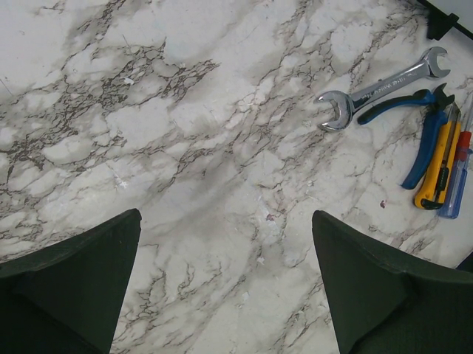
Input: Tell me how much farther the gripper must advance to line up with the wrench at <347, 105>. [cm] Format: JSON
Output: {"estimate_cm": 20.4}
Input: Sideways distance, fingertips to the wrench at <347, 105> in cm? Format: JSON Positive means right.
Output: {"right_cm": 13.5}
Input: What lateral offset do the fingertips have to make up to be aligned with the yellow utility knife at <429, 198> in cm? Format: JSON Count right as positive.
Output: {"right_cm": 24.6}
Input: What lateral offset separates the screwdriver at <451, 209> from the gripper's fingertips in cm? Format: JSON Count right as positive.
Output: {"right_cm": 28.1}
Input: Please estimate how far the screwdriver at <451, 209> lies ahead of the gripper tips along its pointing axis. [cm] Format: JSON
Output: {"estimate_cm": 12.7}
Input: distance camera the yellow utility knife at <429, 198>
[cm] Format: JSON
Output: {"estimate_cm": 35.9}
